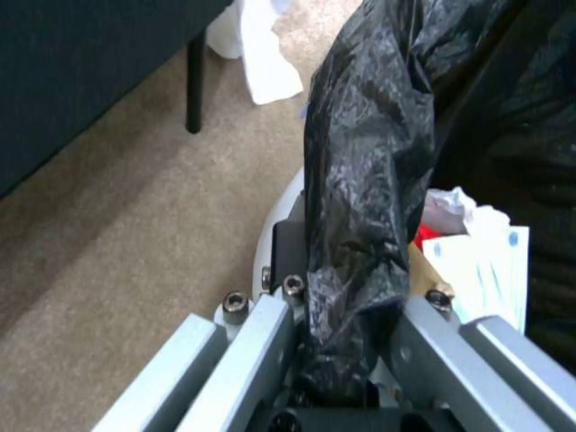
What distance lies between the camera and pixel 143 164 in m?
0.466

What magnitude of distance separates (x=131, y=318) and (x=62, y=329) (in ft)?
0.256

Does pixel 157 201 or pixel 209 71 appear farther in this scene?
pixel 209 71

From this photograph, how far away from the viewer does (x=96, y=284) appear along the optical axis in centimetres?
39.2

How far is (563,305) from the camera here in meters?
0.197

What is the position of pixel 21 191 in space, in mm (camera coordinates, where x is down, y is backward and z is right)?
(-23, -394, -358)

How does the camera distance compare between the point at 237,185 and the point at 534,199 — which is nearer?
the point at 534,199

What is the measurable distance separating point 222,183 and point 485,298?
0.404 meters

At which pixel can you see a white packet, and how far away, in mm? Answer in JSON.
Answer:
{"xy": [480, 270], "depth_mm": 191}

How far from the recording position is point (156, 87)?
51.4cm

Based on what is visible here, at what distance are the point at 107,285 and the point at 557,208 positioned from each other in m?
0.478

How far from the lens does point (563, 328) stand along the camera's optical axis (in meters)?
0.196

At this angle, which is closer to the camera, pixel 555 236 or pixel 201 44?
pixel 555 236

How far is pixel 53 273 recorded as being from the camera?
1.242 ft

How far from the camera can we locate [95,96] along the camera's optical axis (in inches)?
9.72

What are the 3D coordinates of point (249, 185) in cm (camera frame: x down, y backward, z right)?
(-3.8, -52.0, -6.5)

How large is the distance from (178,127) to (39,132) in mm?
294

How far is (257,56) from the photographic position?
1.711 feet
